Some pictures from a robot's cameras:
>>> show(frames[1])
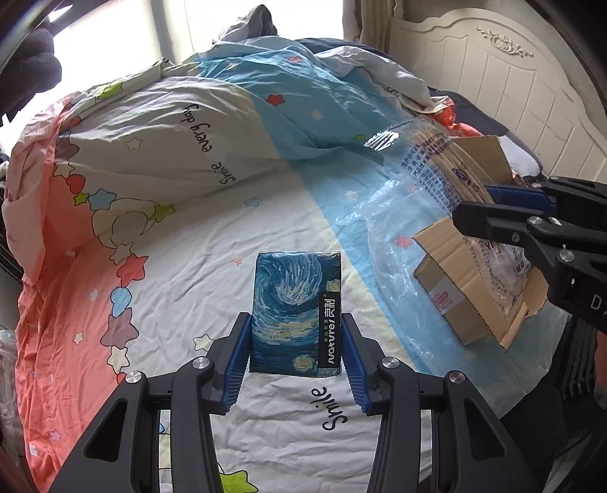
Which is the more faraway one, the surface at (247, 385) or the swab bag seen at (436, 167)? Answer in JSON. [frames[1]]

{"answer": "surface at (247, 385)"}

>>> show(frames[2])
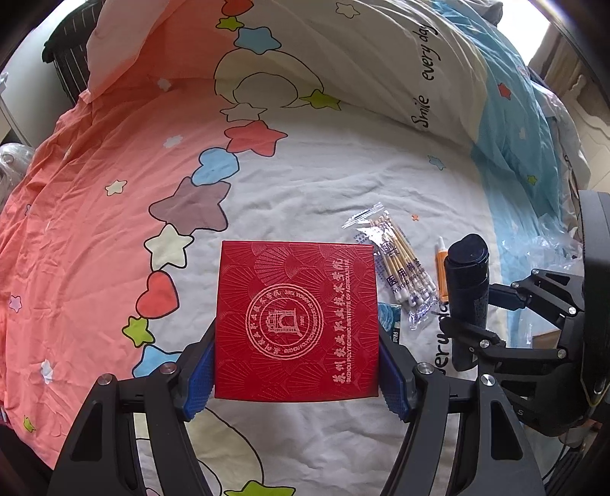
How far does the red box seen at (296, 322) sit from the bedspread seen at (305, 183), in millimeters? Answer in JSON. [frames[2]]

{"answer_mm": 198}

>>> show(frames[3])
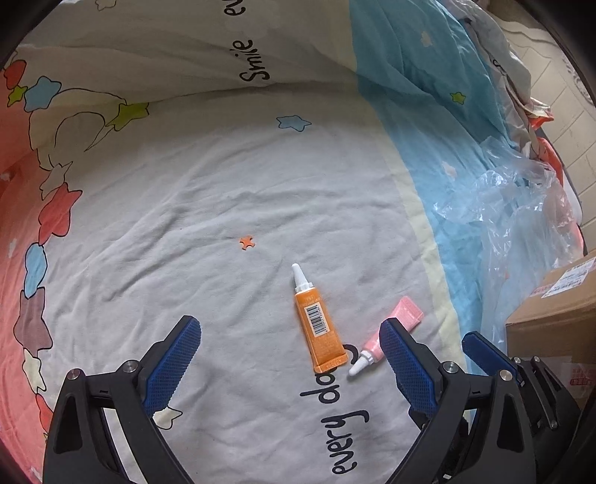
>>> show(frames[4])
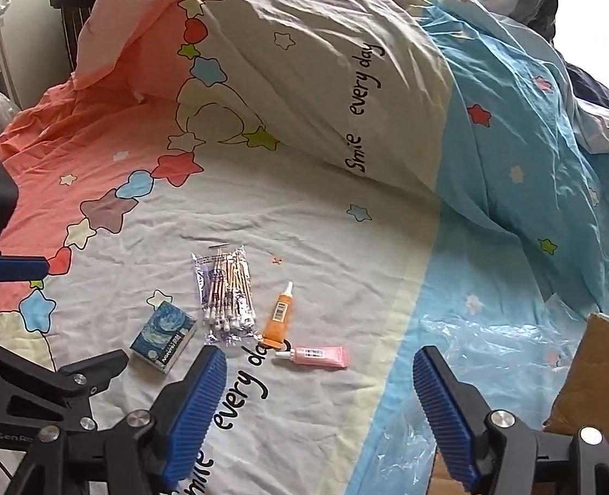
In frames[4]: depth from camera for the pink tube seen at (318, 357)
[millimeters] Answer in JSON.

{"answer_mm": 320}

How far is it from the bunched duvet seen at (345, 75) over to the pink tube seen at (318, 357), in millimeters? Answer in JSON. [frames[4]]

{"answer_mm": 361}

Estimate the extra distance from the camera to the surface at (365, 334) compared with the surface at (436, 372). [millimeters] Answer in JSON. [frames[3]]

{"answer_mm": 89}

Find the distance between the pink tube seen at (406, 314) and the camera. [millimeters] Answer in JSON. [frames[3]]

{"answer_mm": 157}

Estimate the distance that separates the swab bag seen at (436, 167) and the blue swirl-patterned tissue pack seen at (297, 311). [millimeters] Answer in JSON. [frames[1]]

{"answer_mm": 103}

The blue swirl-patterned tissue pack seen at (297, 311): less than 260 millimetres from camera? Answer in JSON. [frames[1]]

{"answer": true}

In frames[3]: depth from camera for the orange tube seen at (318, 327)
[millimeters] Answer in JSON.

{"answer_mm": 142}

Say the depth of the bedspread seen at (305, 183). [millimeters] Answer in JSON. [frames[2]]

{"answer_mm": 255}

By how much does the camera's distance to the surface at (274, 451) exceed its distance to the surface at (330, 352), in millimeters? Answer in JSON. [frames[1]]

{"answer_mm": 121}

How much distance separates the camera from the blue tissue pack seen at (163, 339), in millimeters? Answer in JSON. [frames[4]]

{"answer_mm": 297}

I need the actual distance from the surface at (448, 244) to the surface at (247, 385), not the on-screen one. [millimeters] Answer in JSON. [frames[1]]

{"answer_mm": 290}

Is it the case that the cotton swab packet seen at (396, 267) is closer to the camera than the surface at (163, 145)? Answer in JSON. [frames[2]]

{"answer": true}

